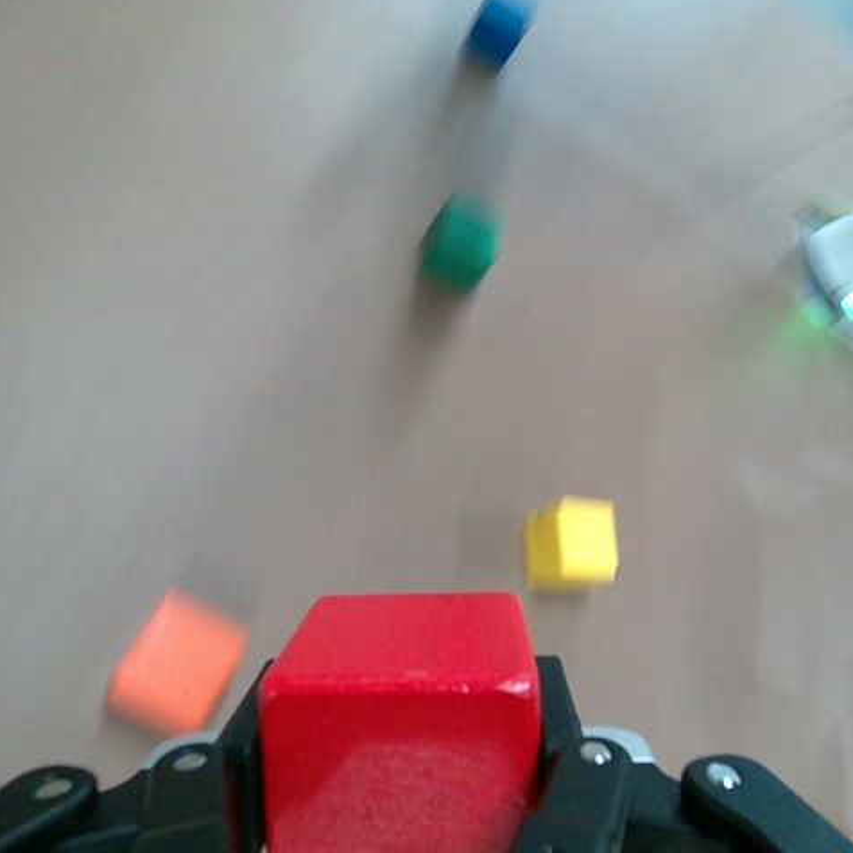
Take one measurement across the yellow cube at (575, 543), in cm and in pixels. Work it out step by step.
Physical size ≈ 6.7 cm
Edges: (525, 543), (615, 543)
Size in the image = 615 - 525 = 90 px
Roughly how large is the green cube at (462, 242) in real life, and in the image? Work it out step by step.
Physical size ≈ 7.8 cm
Edges: (438, 286), (483, 206)
Size in the image = sqrt((483 - 438)^2 + (286 - 206)^2) = 92 px
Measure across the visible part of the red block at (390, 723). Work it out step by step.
Physical size ≈ 4.6 cm
Edges: (262, 723), (540, 723)
Size in the image = 540 - 262 = 278 px
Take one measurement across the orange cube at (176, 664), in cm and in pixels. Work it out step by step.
Physical size ≈ 5.3 cm
Edges: (133, 643), (224, 689)
Size in the image = sqrt((224 - 133)^2 + (689 - 643)^2) = 102 px
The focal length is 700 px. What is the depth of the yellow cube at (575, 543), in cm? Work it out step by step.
Distance from the camera = focal length * physical size / size in the image = 700 * 6.7 / 90 = 52.1 cm
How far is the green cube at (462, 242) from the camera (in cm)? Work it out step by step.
Distance from the camera = focal length * physical size / size in the image = 700 * 7.8 / 92 = 59.3 cm
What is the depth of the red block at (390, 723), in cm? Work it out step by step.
Distance from the camera = focal length * physical size / size in the image = 700 * 4.6 / 278 = 11.6 cm
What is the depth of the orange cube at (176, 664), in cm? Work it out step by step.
Distance from the camera = focal length * physical size / size in the image = 700 * 5.3 / 102 = 36.4 cm
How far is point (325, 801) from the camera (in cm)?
11.5
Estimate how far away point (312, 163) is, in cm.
59.8
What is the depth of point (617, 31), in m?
0.94
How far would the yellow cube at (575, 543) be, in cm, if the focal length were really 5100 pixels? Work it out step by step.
Distance from the camera = focal length * physical size / size in the image = 5100 * 6.7 / 90 = 379.7 cm
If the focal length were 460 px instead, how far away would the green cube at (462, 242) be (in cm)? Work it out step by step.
Distance from the camera = focal length * physical size / size in the image = 460 * 7.8 / 92 = 39.0 cm
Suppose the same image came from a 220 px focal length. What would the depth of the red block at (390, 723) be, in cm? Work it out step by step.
Distance from the camera = focal length * physical size / size in the image = 220 * 4.6 / 278 = 3.6 cm
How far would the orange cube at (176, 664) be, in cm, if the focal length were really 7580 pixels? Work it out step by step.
Distance from the camera = focal length * physical size / size in the image = 7580 * 5.3 / 102 = 393.9 cm
